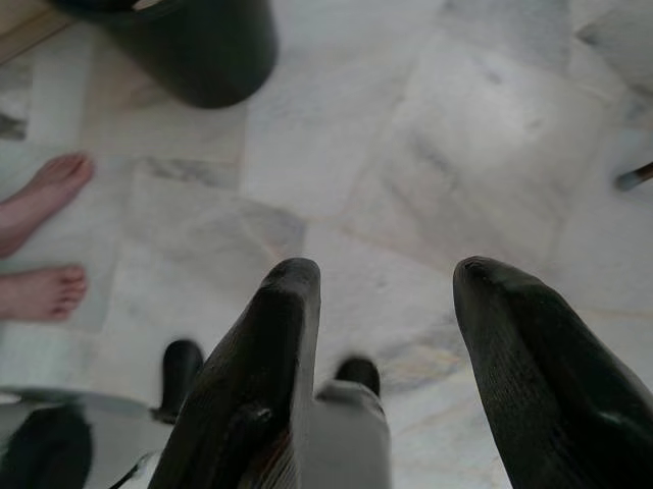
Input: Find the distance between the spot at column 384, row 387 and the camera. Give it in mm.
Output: 620
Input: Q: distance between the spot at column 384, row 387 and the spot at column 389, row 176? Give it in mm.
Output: 326
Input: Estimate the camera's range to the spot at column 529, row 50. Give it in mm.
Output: 679
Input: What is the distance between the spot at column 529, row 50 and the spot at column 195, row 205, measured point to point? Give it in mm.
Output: 609
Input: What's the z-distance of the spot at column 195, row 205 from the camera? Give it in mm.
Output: 698
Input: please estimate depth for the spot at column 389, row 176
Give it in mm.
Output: 665
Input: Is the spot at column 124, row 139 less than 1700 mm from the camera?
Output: yep
